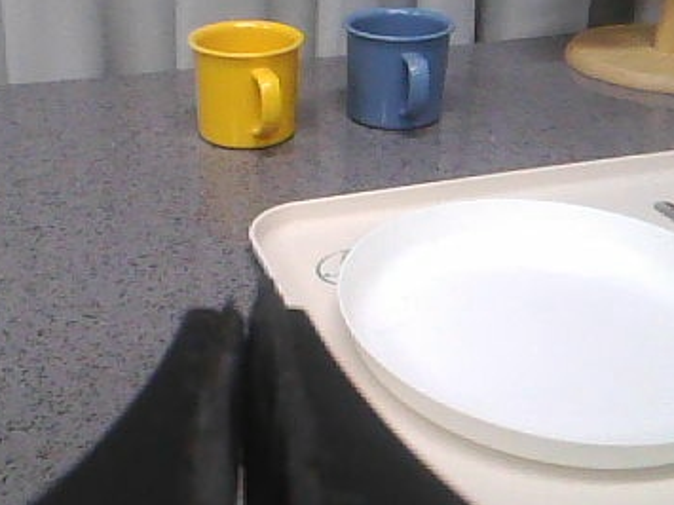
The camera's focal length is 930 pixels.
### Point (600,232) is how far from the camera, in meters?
Approximately 0.485 m.

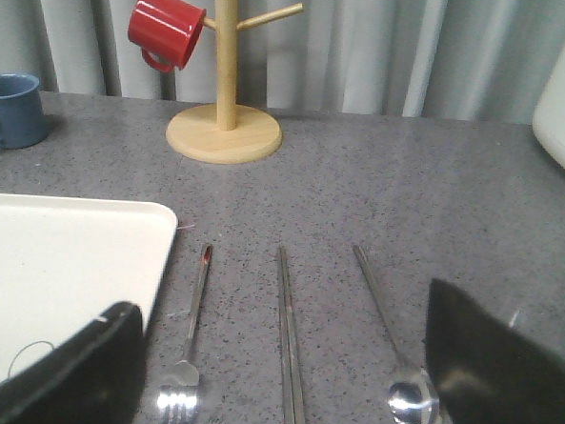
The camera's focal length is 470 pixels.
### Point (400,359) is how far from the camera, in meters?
Approximately 0.354 m.

